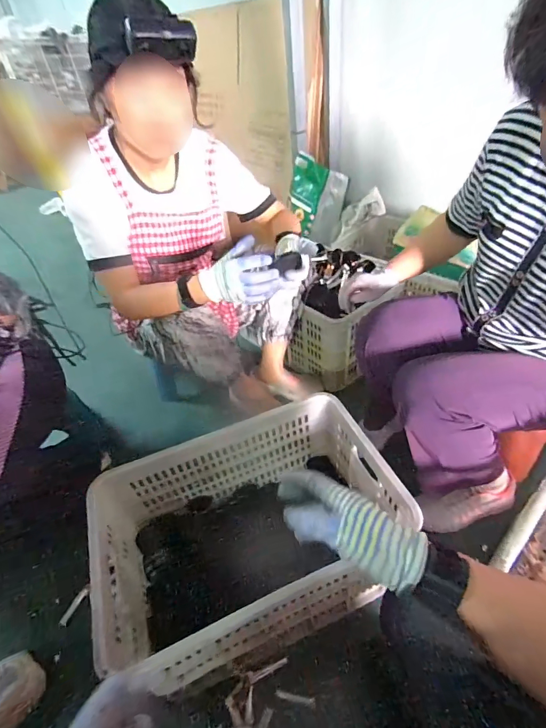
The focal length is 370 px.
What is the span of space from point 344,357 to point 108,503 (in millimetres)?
734

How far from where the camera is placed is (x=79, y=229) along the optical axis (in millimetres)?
836

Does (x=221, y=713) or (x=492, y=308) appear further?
(x=492, y=308)

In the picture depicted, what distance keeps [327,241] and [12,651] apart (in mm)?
1597

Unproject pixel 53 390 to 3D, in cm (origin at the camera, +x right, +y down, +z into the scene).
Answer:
(-57.6, 7.6, 100.3)

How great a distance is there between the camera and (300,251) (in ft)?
2.415

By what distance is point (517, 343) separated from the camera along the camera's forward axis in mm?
717

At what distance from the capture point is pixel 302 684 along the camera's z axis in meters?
0.640

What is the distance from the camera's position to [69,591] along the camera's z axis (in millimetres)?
835

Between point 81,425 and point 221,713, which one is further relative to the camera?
point 81,425

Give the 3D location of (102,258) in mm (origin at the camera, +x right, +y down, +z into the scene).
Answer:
(-379, -232, 868)

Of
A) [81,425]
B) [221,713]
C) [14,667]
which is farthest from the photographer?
[81,425]

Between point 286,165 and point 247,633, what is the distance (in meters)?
1.679

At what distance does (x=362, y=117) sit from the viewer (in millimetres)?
1672

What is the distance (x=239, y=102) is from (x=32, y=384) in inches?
70.84

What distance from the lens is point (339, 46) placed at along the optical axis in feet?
5.115

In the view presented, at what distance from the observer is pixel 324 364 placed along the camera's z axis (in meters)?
1.195

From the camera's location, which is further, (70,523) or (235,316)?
(235,316)

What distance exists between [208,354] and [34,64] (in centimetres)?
232.7

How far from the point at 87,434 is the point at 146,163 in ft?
2.423

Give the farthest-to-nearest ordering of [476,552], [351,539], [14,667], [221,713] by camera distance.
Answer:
[476,552] → [14,667] → [221,713] → [351,539]

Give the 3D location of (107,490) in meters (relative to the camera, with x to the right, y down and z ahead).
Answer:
(-0.314, 0.245, 0.706)

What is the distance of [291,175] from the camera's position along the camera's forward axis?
1640mm
